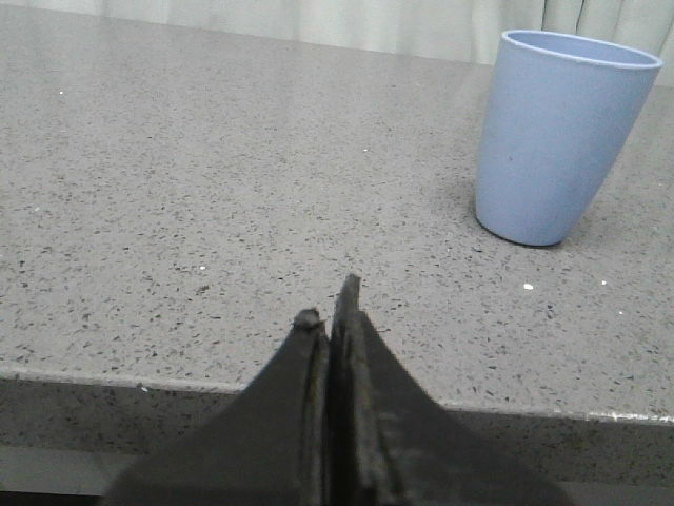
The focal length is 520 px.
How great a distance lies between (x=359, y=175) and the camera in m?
0.356

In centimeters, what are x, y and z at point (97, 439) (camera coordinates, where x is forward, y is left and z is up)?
(18.7, 8.6, -7.5)

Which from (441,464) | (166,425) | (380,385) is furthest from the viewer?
(166,425)

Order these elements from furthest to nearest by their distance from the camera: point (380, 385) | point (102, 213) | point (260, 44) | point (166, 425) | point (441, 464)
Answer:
point (260, 44), point (102, 213), point (166, 425), point (380, 385), point (441, 464)

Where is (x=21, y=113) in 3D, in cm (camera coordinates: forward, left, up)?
(37.8, 23.0, 8.4)

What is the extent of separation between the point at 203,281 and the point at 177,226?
0.168 ft

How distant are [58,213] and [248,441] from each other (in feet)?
0.797

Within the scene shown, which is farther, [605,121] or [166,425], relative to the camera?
[605,121]

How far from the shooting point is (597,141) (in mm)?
253

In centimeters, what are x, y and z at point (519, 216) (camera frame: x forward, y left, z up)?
(28.6, -10.0, 0.7)

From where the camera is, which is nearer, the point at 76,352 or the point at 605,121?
the point at 76,352

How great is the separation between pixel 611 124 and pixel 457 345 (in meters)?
0.131

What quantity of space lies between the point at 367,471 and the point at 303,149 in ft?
1.093

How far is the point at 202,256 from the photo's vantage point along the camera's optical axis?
0.249 metres

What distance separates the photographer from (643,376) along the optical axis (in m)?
0.213

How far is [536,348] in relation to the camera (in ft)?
0.722

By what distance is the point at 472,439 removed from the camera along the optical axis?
0.231 ft

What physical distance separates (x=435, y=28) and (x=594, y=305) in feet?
1.894

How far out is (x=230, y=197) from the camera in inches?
11.97

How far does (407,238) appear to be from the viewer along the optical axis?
288 millimetres

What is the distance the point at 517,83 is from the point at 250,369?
0.184m

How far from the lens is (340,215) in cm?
30.2

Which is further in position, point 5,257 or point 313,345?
point 5,257
